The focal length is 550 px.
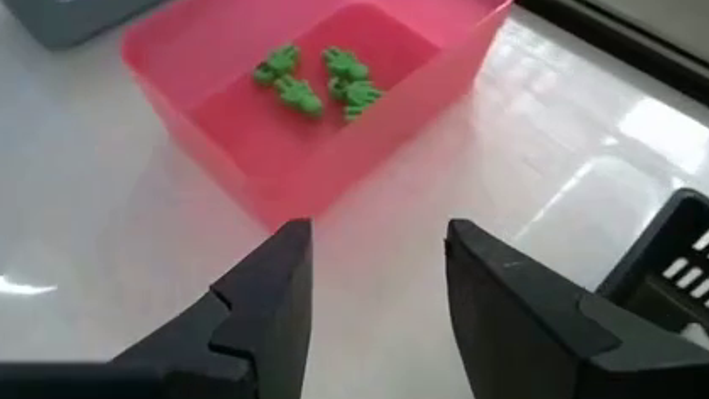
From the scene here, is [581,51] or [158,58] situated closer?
[158,58]

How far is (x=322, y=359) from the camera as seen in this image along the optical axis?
0.26m

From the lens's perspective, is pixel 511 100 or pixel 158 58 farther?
pixel 511 100

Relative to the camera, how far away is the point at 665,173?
0.31m

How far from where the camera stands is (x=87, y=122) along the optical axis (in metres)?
0.33

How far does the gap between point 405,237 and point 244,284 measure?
215 mm

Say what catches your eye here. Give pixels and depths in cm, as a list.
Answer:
- pink bin [315,80]: 33.9 cm

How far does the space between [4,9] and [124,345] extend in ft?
0.91

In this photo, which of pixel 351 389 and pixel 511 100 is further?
pixel 511 100

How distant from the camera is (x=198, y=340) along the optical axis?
62 mm

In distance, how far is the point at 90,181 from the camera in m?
0.30

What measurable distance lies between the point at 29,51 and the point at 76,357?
0.720 ft

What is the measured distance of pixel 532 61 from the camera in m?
0.35

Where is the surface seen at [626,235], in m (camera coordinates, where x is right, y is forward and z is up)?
(0.141, 0.290, -0.018)

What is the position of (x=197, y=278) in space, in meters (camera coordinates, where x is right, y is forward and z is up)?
(-0.078, 0.275, -0.039)

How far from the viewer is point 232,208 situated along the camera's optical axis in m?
0.30

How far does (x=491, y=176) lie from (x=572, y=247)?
5.6 centimetres

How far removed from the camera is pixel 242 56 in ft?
1.10
